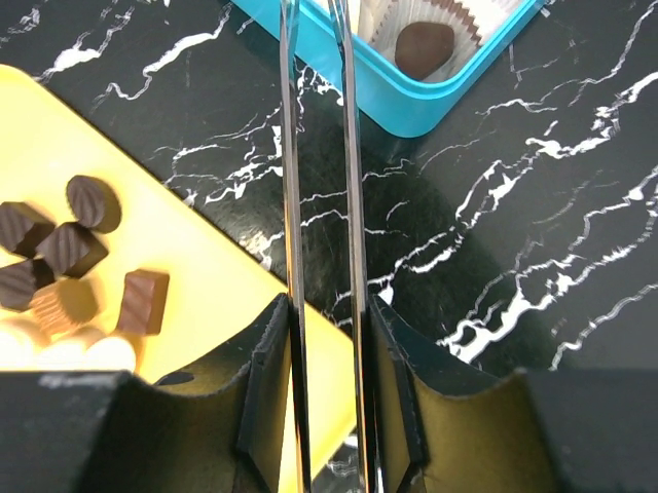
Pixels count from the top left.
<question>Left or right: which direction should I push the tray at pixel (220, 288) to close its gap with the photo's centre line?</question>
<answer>right</answer>
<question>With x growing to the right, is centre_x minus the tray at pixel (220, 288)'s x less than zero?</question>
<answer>no</answer>
